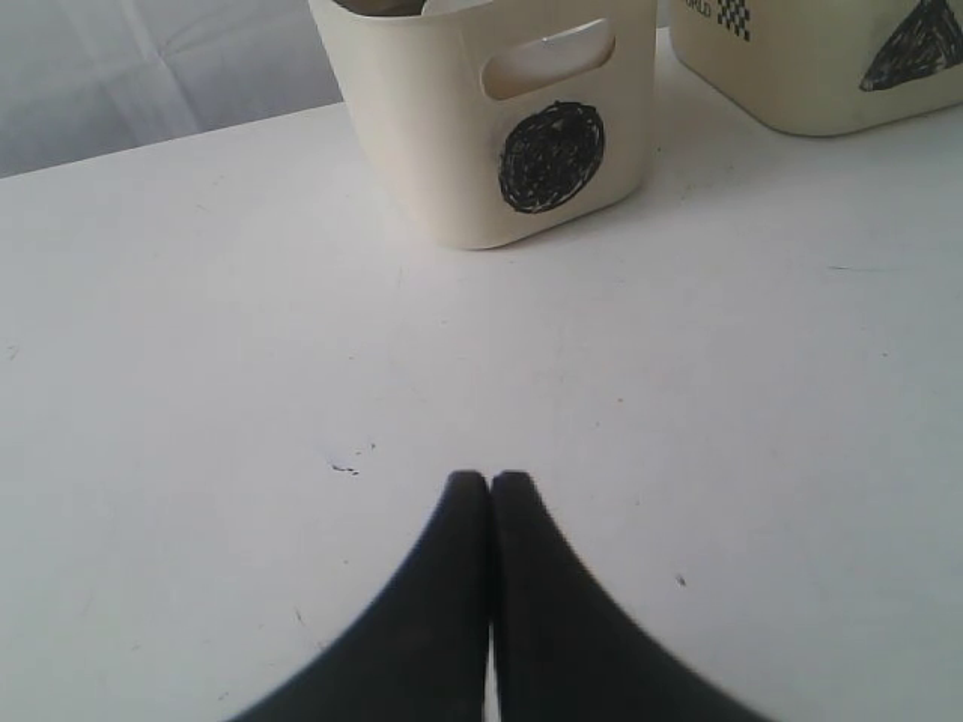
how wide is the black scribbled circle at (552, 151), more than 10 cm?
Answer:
no
